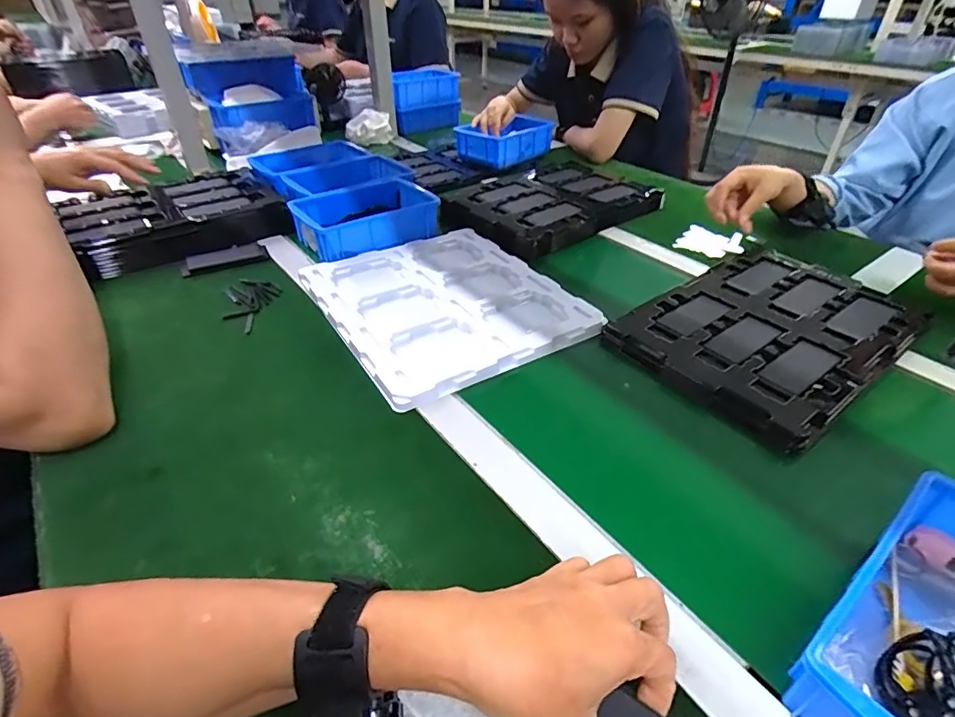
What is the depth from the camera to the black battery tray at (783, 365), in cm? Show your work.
Edge pixels: (607, 322), (812, 446)
Real size across the line of sight ≈ 28.2 cm
Size in the image = sqrt((812 - 607)^2 + (446 - 322)^2) = 240 px
Focal length ≈ 510 px
Depth = focal length * real size / size in the image = 510 * 28.2 / 240 = 59.9 cm
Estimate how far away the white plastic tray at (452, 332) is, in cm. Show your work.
Edge pixels: (298, 272), (606, 320)
Real size across the line of sight ≈ 39.6 cm
Size in the image = sqrt((606 - 298)^2 + (320 - 272)^2) = 312 px
Depth = focal length * real size / size in the image = 510 * 39.6 / 312 = 64.7 cm
